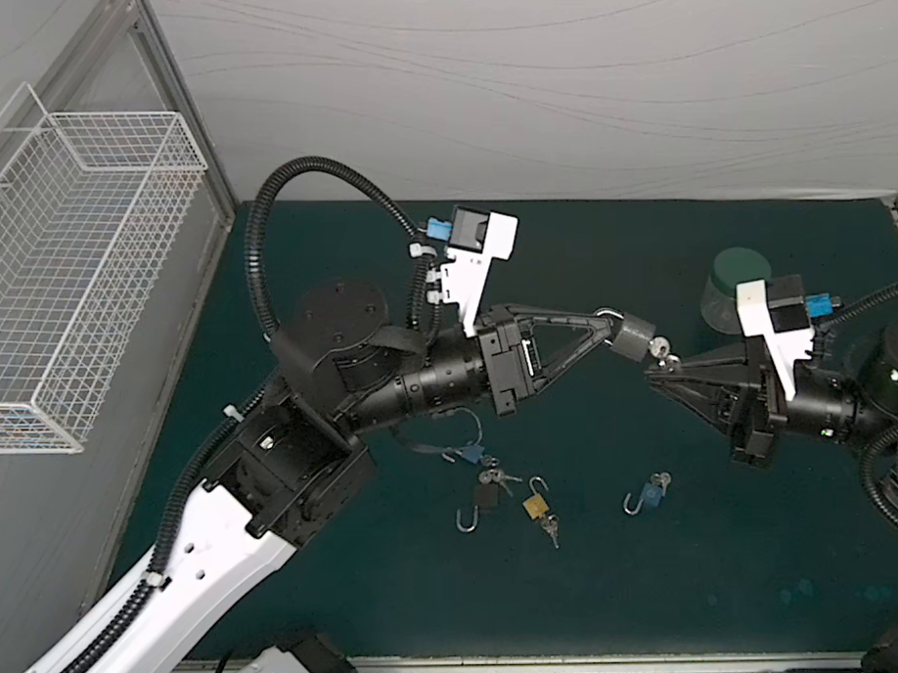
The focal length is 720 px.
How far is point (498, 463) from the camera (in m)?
0.935
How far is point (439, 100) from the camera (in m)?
1.107
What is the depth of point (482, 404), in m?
0.531
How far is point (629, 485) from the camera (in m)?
0.913
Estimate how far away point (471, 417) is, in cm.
53.6
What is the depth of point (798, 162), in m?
1.234
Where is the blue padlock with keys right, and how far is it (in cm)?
(652, 492), 90.3 cm
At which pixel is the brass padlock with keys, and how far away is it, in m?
(536, 508), 0.892 m
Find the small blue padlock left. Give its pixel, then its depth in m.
(472, 453), 0.940 m
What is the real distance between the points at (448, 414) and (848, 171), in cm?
97.2
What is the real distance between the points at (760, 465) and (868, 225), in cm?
82.0
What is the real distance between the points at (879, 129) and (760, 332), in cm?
81.4
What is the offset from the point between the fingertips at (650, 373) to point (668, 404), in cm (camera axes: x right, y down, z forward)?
1.5, 2.5, -0.3
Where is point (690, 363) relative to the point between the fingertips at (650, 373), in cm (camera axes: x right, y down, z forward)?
3.0, -1.0, -1.4
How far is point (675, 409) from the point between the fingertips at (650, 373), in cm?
3.6
